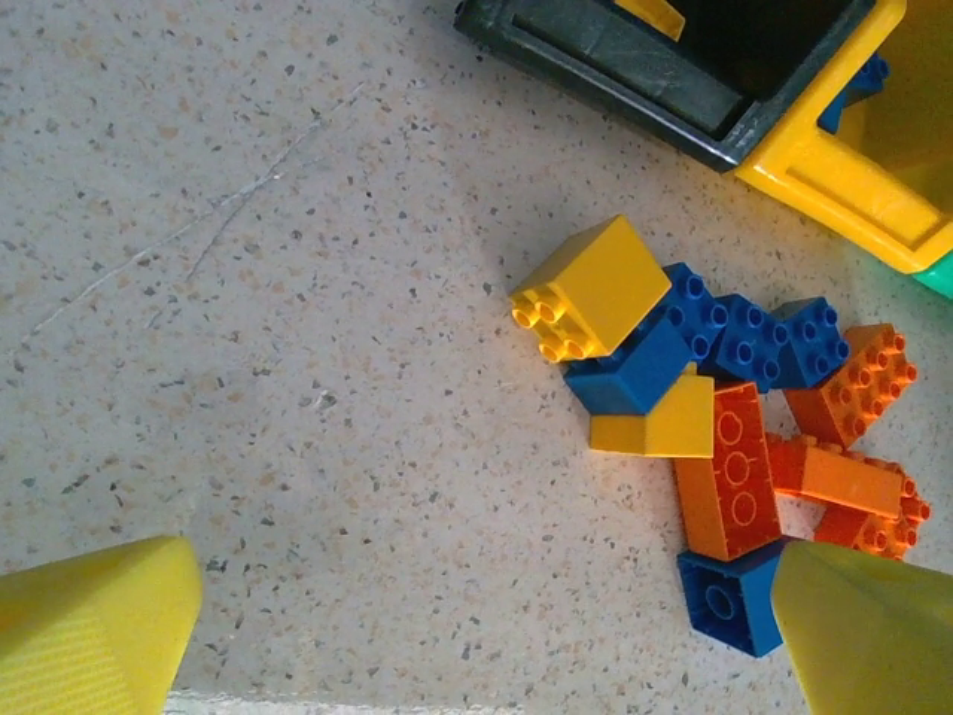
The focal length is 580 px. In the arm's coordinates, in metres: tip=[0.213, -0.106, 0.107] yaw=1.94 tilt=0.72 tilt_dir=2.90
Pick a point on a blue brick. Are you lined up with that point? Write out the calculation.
Blue brick: pixel (623, 383)
Spot straight below the gripper: (343, 493)
Gap right in the picture ~ 0.083 m
Gap up in the picture ~ 0.035 m
Picture right, in the arm's axes = (cos(yaw), sin(yaw)) = (cos(1.94), sin(1.94)) = (-0.361, 0.933)
Picture up, in the arm's axes = (-sin(yaw), cos(yaw)) = (-0.933, -0.361)
Move = gap right * picture right + gap up * picture up = 0.083 * (-0.361, 0.933) + 0.035 * (-0.933, -0.361) = (-0.063, 0.065) m
Goal = tip + move = (0.213, -0.106) + (-0.063, 0.065) = (0.150, -0.041) m
Length of the move = sqrt((-0.063)**2 + 0.065**2) = 0.091 m
Lined up (within 0.02 m)? 0.091 >= 0.02, so no
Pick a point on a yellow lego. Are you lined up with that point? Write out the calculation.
Yellow lego: pixel (600, 282)
Spot straight below the gripper: (343, 493)
Gap right in the picture ~ 0.074 m
Gap up in the picture ~ 0.068 m
Picture right, in the arm's axes = (cos(yaw), sin(yaw)) = (cos(1.94), sin(1.94)) = (-0.361, 0.933)
Picture up, in the arm's axes = (-sin(yaw), cos(yaw)) = (-0.933, -0.361)
Move = gap right * picture right + gap up * picture up = 0.074 * (-0.361, 0.933) + 0.068 * (-0.933, -0.361) = (-0.090, 0.044) m
Goal = tip + move = (0.213, -0.106) + (-0.090, 0.044) = (0.123, -0.062) m
Length of the move = sqrt((-0.090)**2 + 0.044**2) = 0.100 m
Lined up (within 0.02 m)? 0.100 >= 0.02, so no
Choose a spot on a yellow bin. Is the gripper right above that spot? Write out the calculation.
Yellow bin: pixel (874, 182)
Spot straight below the gripper: (343, 493)
Gap right in the picture ~ 0.201 m
Gap up in the picture ~ 0.120 m
Picture right, in the arm's axes = (cos(yaw), sin(yaw)) = (cos(1.94), sin(1.94)) = (-0.361, 0.933)
Picture up, in the arm's axes = (-sin(yaw), cos(yaw)) = (-0.933, -0.361)
Move = gap right * picture right + gap up * picture up = 0.201 * (-0.361, 0.933) + 0.120 * (-0.933, -0.361) = (-0.185, 0.144) m
Goal = tip + move = (0.213, -0.106) + (-0.185, 0.144) = (0.028, 0.038) m
Length of the move = sqrt((-0.185)**2 + 0.144**2) = 0.234 m
Lined up (within 0.02 m)? 0.234 >= 0.02, so no
